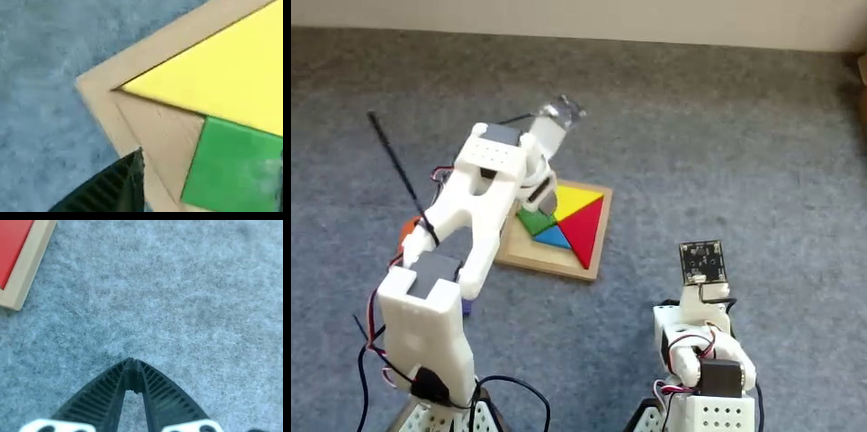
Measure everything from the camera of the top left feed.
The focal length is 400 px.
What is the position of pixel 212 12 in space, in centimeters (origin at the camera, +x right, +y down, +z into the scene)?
(2.3, -3.0, 12.4)

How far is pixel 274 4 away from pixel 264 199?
6.7cm

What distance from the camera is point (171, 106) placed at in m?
0.14

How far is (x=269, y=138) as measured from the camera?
0.13m

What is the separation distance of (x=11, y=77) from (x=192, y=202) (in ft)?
0.27

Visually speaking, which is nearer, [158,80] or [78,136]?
[158,80]

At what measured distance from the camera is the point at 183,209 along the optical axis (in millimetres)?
151

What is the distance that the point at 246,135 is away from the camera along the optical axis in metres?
0.13

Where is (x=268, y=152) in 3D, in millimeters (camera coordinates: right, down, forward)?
(43, 16, 134)

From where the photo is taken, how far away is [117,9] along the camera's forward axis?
0.14 meters

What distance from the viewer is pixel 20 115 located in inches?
6.14

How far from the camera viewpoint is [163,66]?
0.431 ft

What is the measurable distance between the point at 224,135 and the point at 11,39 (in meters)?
0.08

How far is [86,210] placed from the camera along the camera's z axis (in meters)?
0.10

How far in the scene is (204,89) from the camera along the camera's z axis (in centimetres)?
13.1

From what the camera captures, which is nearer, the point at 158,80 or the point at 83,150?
the point at 158,80

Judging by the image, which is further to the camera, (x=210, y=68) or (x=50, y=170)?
(x=50, y=170)

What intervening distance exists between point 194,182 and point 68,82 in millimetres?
59

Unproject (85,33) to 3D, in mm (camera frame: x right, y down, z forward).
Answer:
(-20, -26, 143)

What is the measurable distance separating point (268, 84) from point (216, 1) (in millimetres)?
31
